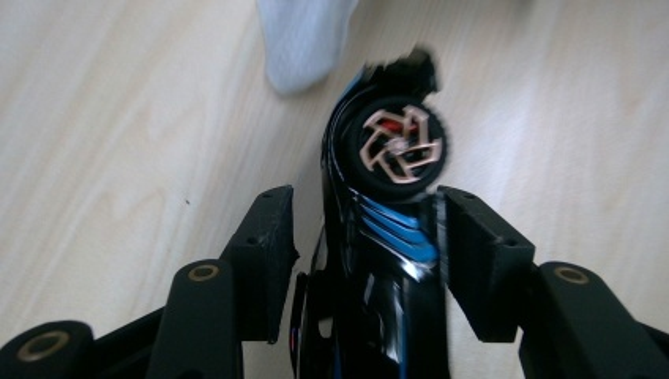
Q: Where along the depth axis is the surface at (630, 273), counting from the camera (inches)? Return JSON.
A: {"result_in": 5.0}
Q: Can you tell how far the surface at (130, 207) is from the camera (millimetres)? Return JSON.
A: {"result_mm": 139}
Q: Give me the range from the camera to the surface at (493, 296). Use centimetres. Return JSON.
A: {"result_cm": 6.9}
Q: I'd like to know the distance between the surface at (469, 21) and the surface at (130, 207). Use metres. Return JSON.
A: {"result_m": 0.162}
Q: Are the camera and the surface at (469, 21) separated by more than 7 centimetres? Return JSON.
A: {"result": true}
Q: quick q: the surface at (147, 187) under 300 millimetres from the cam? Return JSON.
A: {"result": true}
